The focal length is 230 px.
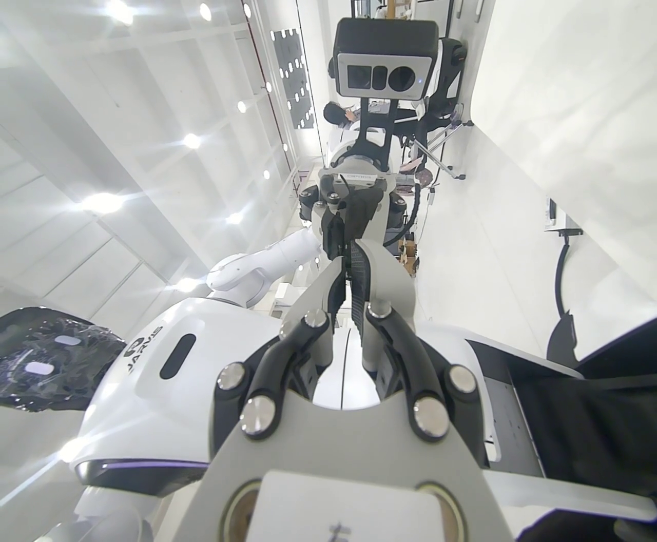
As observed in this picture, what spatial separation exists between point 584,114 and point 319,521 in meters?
0.367

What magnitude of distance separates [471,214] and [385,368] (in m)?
2.315

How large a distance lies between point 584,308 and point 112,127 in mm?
5727

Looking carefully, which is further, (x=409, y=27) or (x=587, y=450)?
(x=587, y=450)

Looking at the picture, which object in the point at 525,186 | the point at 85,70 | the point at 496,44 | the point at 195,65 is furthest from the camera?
the point at 195,65

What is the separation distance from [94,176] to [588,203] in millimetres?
5672

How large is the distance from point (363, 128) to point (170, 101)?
5906 mm

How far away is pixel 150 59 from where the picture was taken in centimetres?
395.6

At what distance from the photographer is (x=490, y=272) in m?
1.736

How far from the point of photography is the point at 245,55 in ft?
18.377

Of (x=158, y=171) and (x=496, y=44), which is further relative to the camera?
(x=158, y=171)

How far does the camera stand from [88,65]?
130.85 inches

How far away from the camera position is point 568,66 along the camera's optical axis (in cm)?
25.3

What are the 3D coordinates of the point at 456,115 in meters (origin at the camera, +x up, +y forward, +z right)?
(1.484, 2.457, 1.166)

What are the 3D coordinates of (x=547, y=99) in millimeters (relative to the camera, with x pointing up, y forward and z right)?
(191, 284, 247)

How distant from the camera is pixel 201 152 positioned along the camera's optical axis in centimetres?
477.4

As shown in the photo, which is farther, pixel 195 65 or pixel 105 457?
pixel 195 65

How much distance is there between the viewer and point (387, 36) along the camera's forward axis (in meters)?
0.142

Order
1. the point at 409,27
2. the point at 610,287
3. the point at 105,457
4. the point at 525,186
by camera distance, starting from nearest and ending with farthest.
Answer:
1. the point at 409,27
2. the point at 105,457
3. the point at 610,287
4. the point at 525,186

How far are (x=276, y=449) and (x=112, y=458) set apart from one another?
443mm

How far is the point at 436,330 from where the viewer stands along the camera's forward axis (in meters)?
0.383

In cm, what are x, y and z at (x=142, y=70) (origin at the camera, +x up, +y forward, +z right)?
(311.9, 389.2, -350.8)

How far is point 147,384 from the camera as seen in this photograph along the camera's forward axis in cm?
33.0
